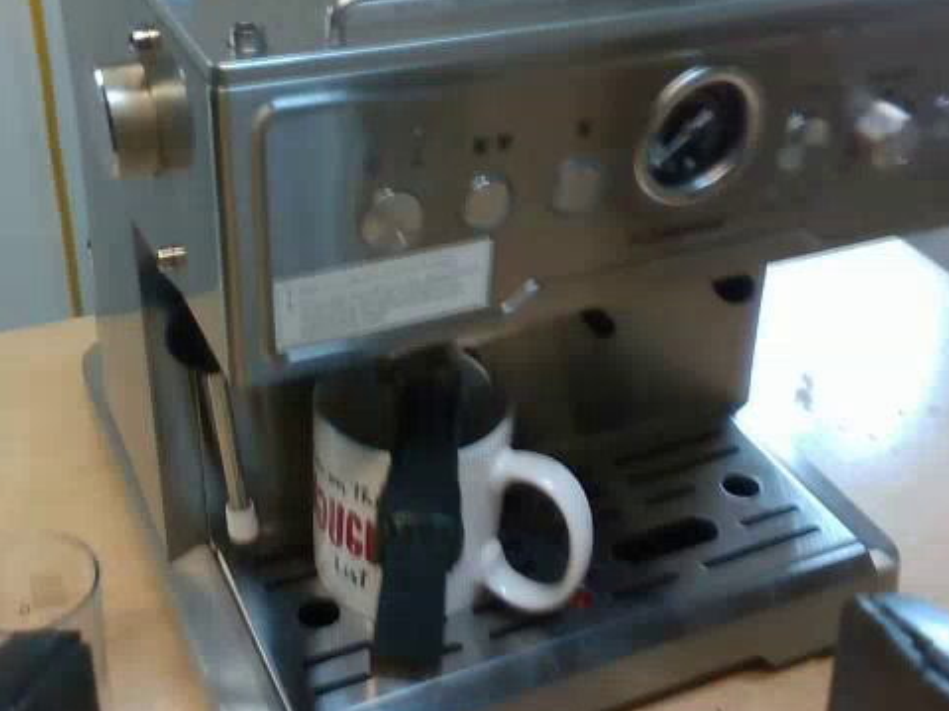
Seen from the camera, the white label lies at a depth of 35.4 cm.
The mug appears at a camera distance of 47.1 cm.
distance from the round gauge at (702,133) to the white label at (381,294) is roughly 11.5 cm
